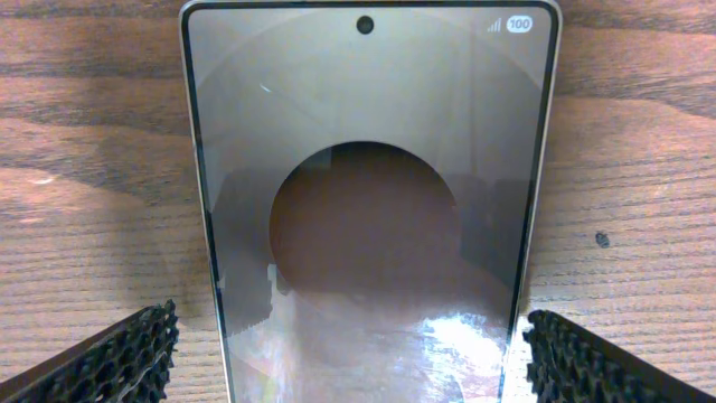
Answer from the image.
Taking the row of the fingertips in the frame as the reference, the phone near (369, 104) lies above it.
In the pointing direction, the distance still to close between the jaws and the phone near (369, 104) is 9 millimetres.
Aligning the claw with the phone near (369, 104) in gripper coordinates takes 3 millimetres to the right and 57 millimetres up.
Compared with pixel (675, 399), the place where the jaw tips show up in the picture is higher.
